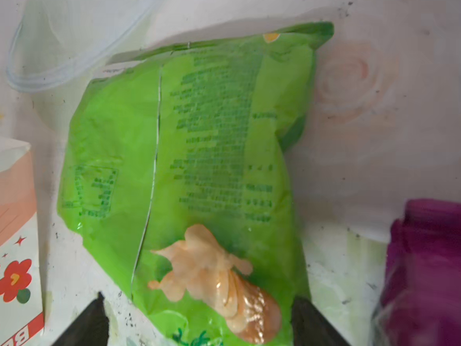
gripper-frame offset to the big green snack packet @ (176,200): left 10 mm, then up 13 mm, then forward 47 mm
